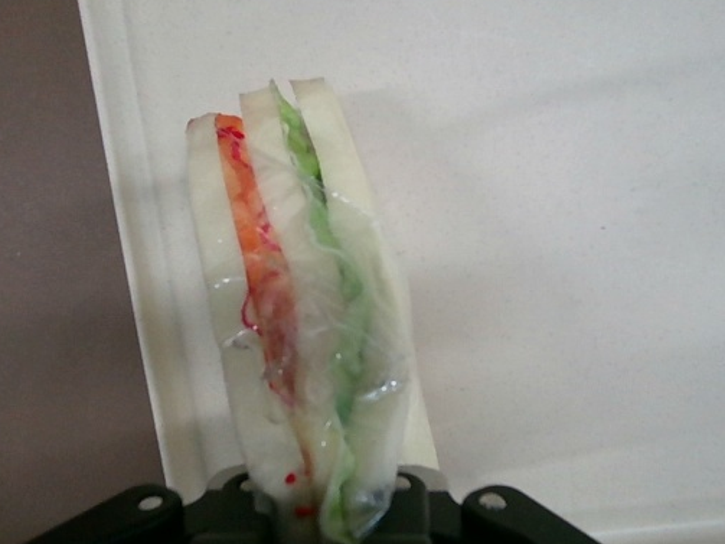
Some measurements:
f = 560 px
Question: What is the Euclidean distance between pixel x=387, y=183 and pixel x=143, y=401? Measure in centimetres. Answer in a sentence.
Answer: As the crow flies, pixel x=387, y=183 to pixel x=143, y=401 is 13.0 centimetres.

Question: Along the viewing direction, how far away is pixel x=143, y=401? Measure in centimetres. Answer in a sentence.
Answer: Along the camera's viewing axis, pixel x=143, y=401 is 22.7 centimetres out.

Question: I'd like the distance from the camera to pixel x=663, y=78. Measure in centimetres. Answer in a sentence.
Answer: The distance between the lens and pixel x=663, y=78 is 19.4 centimetres.

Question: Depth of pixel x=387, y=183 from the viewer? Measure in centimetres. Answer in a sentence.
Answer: From where the picture was taken, pixel x=387, y=183 is about 20.6 centimetres away.

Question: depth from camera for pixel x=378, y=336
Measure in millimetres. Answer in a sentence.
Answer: Pixel x=378, y=336 has a depth from the camera of 128 millimetres.

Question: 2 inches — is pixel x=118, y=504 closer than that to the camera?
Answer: No

